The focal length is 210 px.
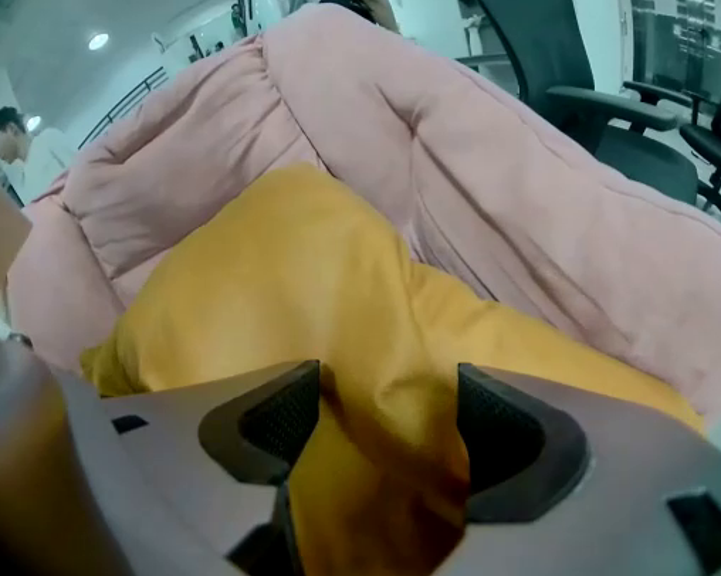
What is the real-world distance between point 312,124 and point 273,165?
0.246ft

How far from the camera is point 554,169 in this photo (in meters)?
0.10

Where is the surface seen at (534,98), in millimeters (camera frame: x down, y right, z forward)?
(-435, 402, 291)

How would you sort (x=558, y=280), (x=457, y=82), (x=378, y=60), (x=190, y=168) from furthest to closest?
1. (x=190, y=168)
2. (x=378, y=60)
3. (x=457, y=82)
4. (x=558, y=280)

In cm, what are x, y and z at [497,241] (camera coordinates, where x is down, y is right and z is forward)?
(-3.2, 9.9, 13.6)

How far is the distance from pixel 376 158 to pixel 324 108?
0.301ft

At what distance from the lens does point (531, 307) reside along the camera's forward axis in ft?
0.42

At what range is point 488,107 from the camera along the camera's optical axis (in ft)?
0.39

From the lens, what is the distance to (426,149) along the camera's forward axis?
16.6 centimetres

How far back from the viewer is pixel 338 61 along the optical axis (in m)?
0.17

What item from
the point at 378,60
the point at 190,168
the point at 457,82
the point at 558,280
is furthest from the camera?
the point at 190,168

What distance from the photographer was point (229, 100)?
0.20 m

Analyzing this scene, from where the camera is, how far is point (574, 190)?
0.09 m

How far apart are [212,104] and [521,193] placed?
13.98 inches

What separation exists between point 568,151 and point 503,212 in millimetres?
77

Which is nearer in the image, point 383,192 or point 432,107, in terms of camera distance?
point 432,107

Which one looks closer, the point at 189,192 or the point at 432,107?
the point at 432,107

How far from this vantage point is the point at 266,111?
22.6 cm

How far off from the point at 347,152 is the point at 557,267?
0.750 ft

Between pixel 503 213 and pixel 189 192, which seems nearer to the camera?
pixel 503 213

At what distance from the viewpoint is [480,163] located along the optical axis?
0.13m

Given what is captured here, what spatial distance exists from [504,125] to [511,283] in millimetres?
123

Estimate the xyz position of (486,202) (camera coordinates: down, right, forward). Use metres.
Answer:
(-0.060, 0.090, 0.131)
